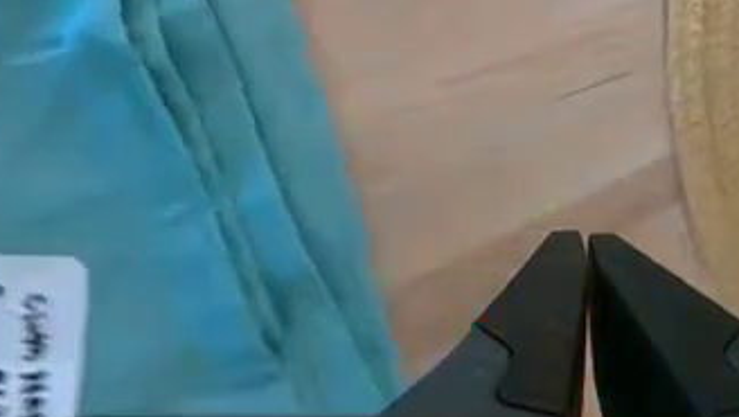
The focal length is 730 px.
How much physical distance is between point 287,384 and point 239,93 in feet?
0.22

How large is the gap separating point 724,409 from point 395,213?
0.432 feet

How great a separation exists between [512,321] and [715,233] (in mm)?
142

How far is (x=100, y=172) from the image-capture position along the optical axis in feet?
0.56

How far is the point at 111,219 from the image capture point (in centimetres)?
17.2

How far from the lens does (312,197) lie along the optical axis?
17.8 centimetres

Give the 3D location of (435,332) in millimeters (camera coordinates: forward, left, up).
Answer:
(188, -17, -31)

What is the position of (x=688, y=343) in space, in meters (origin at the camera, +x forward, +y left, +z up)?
(0.067, -0.030, -0.013)

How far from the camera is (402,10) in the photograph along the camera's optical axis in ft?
0.59

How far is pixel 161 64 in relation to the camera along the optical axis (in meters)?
0.17

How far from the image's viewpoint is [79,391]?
0.588ft

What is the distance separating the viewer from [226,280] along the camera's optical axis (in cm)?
17.4

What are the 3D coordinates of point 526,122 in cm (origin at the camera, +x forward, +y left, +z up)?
(18.5, -4.1, 2.2)

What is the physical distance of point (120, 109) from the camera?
166 millimetres

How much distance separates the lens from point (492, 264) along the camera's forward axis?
0.19 metres

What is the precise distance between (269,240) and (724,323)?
4.69 inches

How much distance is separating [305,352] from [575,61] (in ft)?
0.32
